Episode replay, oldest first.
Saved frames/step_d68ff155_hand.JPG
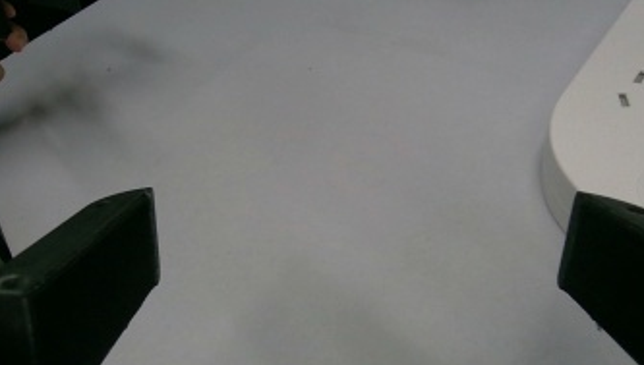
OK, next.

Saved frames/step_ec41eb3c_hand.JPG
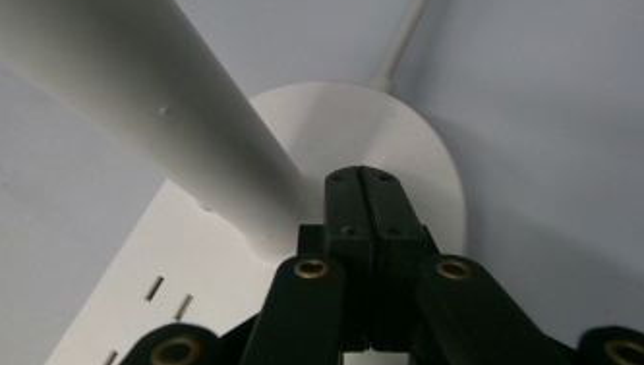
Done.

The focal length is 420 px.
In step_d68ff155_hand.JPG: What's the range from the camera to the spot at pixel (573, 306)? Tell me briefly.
Around 14.8 centimetres.
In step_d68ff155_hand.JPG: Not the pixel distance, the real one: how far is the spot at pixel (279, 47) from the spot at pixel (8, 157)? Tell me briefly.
Looks like 23.9 centimetres.
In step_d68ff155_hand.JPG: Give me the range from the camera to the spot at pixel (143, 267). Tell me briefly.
The camera is 8.3 centimetres from the spot at pixel (143, 267).
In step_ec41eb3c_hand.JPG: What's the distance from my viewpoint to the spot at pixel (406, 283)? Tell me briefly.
Roughly 7.3 centimetres.
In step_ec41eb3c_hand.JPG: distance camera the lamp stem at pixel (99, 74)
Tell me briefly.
Around 5.1 centimetres.
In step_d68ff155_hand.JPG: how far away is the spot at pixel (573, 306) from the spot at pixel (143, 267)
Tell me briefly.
I'd say 14.1 centimetres.
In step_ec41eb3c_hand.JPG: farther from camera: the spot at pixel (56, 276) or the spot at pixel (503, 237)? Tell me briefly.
The farther one is the spot at pixel (56, 276).
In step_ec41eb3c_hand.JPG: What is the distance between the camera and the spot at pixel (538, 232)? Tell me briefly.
Roughly 12.8 centimetres from the viewpoint.
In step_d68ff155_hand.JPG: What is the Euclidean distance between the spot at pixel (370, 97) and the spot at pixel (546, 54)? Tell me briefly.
Approximately 9.6 centimetres.
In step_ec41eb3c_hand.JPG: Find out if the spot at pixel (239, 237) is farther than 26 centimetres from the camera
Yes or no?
no
